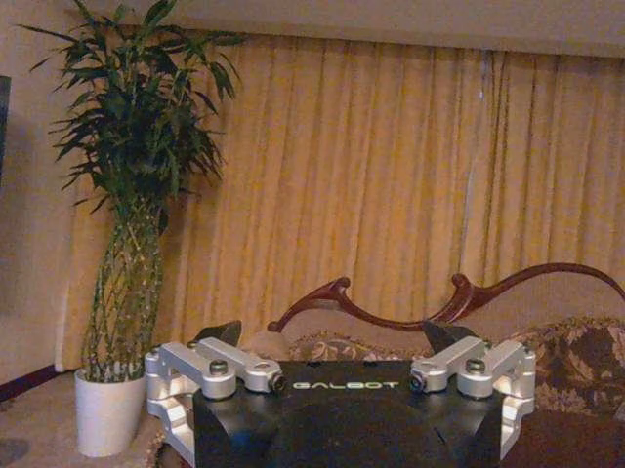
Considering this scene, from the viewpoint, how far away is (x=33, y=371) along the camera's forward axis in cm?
233.1

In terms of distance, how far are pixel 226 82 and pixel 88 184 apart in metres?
1.216

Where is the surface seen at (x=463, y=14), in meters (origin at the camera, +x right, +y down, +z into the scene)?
(0.765, -1.148, 1.944)

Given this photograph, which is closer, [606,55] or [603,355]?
[603,355]

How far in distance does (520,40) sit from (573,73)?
1.594 feet

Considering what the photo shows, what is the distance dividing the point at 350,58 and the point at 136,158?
1.471 metres

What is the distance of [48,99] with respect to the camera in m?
2.222

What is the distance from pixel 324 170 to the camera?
2.422 meters

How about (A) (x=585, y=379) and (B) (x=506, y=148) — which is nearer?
(A) (x=585, y=379)

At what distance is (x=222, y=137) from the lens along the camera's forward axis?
247.6cm

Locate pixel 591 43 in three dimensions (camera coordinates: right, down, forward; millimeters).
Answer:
(1533, -1078, 2102)

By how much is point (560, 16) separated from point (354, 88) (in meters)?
1.111

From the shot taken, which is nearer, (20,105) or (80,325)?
(20,105)

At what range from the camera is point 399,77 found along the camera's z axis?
2400 mm

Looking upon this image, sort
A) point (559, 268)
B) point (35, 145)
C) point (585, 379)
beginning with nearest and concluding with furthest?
point (585, 379) → point (559, 268) → point (35, 145)

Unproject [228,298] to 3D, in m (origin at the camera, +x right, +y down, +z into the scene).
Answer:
(-0.550, 0.390, 2.470)

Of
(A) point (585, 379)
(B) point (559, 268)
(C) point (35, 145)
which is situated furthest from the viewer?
(C) point (35, 145)

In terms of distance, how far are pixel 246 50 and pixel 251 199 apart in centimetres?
95.8

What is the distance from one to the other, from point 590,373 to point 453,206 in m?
1.147

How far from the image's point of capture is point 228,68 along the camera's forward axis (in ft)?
8.100

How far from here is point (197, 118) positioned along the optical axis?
1.911 m

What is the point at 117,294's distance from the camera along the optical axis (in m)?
1.920

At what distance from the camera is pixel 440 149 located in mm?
2363
